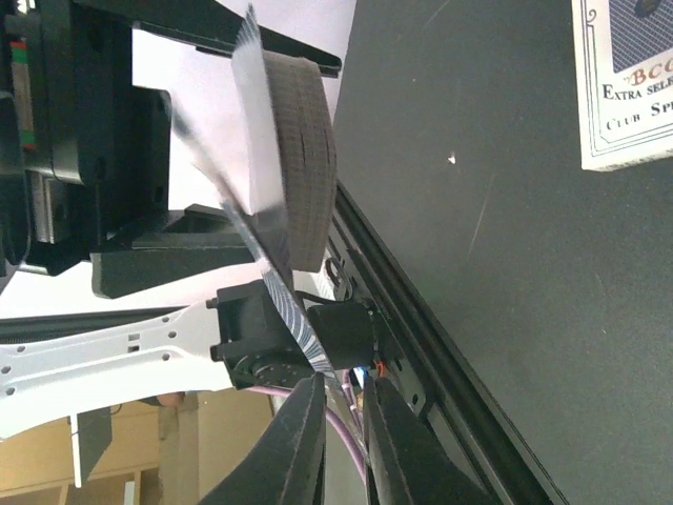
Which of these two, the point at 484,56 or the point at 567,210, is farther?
the point at 484,56

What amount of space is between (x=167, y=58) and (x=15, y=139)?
441 mm

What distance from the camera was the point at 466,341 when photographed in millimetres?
288

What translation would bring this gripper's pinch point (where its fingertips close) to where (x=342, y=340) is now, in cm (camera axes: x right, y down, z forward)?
(0.6, 4.4, 27.3)

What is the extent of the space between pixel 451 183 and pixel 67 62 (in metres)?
0.244

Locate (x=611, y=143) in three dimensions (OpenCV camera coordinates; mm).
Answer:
(115, -46, 168)

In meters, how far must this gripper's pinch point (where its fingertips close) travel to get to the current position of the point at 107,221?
0.104

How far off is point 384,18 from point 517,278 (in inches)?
11.18

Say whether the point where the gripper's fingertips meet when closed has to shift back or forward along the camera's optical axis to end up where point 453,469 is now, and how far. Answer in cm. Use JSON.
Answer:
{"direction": "back", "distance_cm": 4.1}

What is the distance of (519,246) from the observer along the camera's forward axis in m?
0.240

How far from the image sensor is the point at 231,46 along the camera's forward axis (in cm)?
12.7

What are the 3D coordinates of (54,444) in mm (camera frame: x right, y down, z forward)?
(-2012, 1379, 2943)

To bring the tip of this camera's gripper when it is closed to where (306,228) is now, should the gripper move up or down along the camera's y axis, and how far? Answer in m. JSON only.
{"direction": "up", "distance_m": 0.041}

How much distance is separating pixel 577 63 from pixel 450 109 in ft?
0.395

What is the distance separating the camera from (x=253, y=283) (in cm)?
35.8

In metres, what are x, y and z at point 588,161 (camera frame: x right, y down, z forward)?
(0.112, -0.040, 0.178)

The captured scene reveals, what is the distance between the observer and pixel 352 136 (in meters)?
0.464

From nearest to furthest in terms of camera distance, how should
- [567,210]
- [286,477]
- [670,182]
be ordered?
[286,477]
[670,182]
[567,210]

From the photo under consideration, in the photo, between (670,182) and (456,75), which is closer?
(670,182)

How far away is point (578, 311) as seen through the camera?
0.205m

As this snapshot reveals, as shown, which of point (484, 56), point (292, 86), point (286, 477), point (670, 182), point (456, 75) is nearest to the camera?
point (286, 477)

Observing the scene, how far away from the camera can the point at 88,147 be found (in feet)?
0.415

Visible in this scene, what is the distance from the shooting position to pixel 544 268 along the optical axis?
224 mm

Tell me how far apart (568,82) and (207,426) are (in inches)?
140.03

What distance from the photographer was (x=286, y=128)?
0.398ft

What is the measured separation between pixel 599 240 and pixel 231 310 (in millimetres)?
264

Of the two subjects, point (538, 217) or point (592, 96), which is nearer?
point (592, 96)
